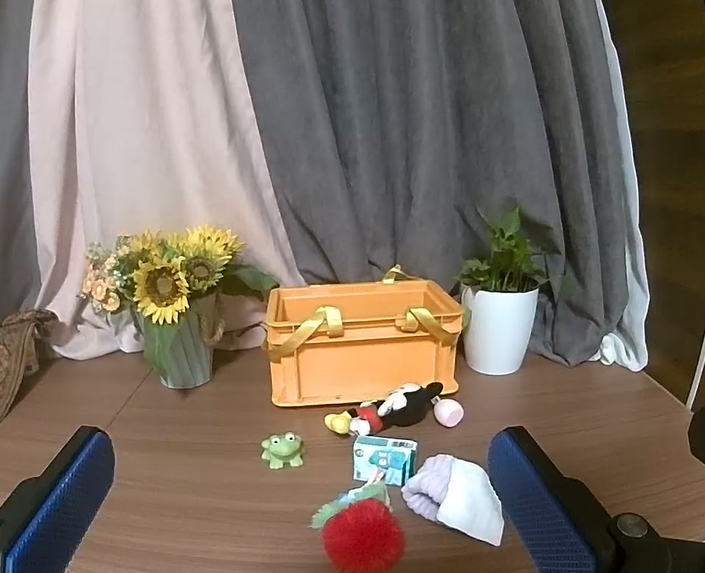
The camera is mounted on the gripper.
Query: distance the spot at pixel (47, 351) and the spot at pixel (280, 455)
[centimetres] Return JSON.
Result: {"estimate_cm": 64.3}
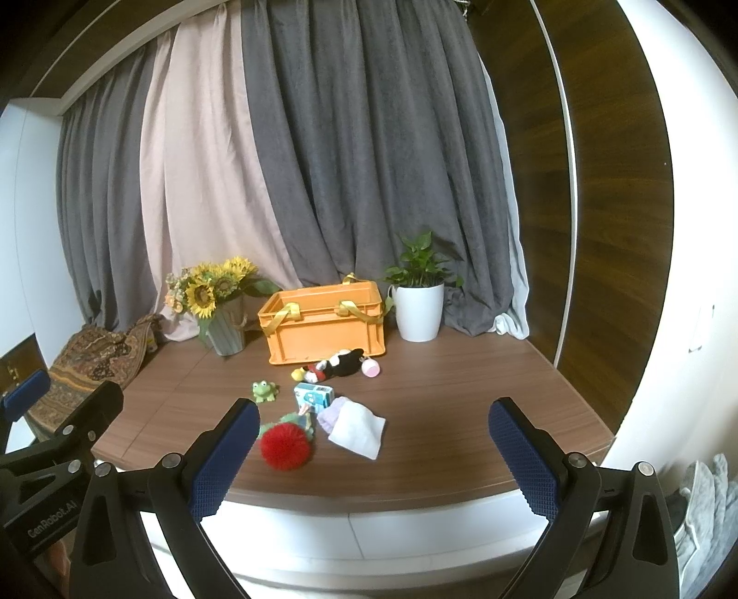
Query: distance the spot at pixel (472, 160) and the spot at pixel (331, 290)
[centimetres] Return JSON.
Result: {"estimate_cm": 51.7}
